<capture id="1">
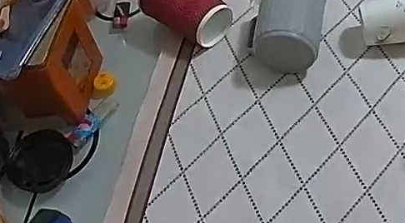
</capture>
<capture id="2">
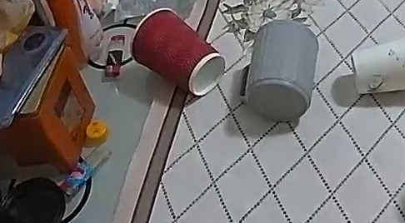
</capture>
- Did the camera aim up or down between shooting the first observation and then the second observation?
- up
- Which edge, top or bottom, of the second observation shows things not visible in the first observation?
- top
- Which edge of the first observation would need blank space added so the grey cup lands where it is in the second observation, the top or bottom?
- top
